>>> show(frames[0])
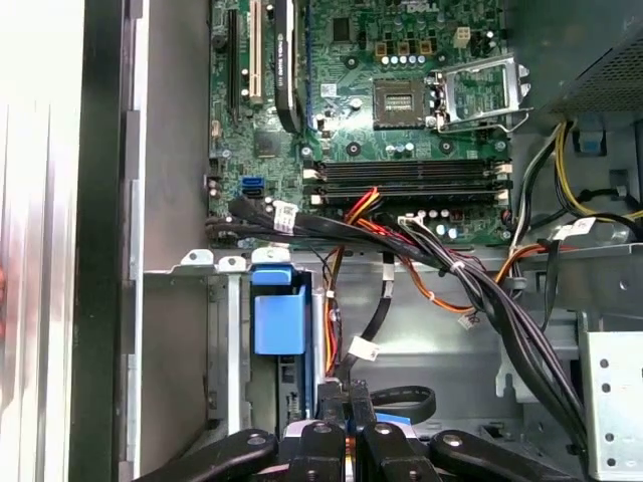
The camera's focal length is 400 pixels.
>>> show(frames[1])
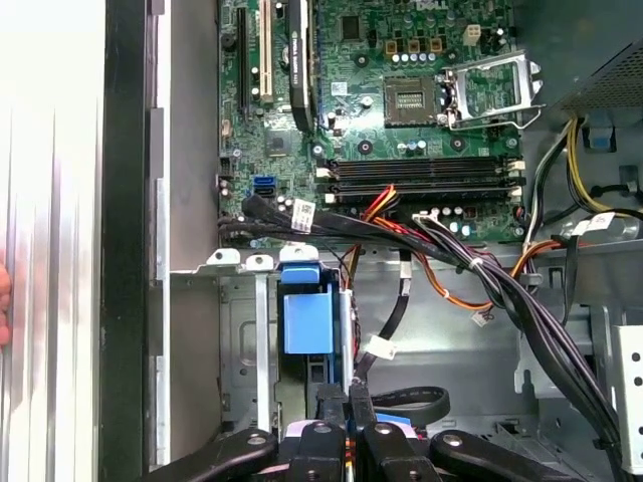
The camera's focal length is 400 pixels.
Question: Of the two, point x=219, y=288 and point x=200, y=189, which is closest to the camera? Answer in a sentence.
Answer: When point x=219, y=288 and point x=200, y=189 are compared by distance to the camera, the closer is point x=200, y=189.

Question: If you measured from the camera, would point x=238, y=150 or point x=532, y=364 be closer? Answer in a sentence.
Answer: Between point x=238, y=150 and point x=532, y=364, the one more in the foreground is point x=532, y=364.

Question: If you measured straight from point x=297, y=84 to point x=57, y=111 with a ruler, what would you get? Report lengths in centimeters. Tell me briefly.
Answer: The straight-line distance between point x=297, y=84 and point x=57, y=111 is 24.3 centimetres.

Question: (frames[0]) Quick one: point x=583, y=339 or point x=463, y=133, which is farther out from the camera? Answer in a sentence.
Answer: Of point x=463, y=133 and point x=583, y=339, the more remote from the camera is point x=463, y=133.

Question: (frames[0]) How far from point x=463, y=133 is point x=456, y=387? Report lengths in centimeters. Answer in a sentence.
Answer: Measured in 3D, the distance from point x=456, y=387 to point x=463, y=133 is 20.6 centimetres.

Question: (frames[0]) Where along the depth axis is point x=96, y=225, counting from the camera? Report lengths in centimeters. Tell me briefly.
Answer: The distance between the lens and point x=96, y=225 is 16.9 centimetres.

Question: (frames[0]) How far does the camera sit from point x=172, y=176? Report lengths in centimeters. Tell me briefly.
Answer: The image puts point x=172, y=176 at a depth of 26.2 centimetres.

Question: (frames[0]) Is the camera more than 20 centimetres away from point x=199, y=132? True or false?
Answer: true

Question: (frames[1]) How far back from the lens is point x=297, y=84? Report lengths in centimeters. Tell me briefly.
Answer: Point x=297, y=84 lies at roughly 25.8 centimetres from the camera.

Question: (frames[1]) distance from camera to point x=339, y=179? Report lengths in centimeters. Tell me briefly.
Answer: In camera coordinates, point x=339, y=179 has a depth of 31.3 centimetres.

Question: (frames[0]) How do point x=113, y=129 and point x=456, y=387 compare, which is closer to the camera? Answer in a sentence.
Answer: Looking at point x=113, y=129 and point x=456, y=387, what sits nearer the lens is point x=113, y=129.

